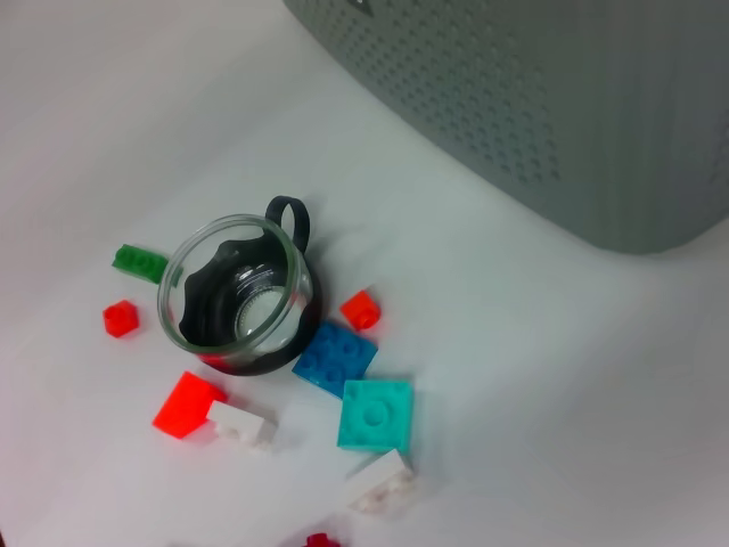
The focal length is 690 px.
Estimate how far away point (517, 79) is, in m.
0.247
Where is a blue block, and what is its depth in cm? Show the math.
Location: (337, 356)
Opposite edges: (320, 386), (350, 331)
Span in the image = √((350 - 320)² + (386 - 331)²) = 63 px
Real span ≈ 3.1 cm
Depth = focal length × real span / span in the image = 690 × 3.1 / 63 = 34.0 cm
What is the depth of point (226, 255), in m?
0.371
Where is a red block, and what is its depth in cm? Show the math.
Location: (183, 413)
Opposite edges: (173, 435), (208, 381)
Span in the image = √((208 - 173)² + (435 - 381)²) = 64 px
Real span ≈ 3.1 cm
Depth = focal length × real span / span in the image = 690 × 3.1 / 64 = 33.4 cm
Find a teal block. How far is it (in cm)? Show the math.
Location: (376, 421)
Opposite edges: (372, 451), (379, 381)
Span in the image = √((379 - 372)² + (451 - 381)²) = 70 px
Real span ≈ 3.2 cm
Depth = focal length × real span / span in the image = 690 × 3.2 / 70 = 31.5 cm
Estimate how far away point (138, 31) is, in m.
0.523
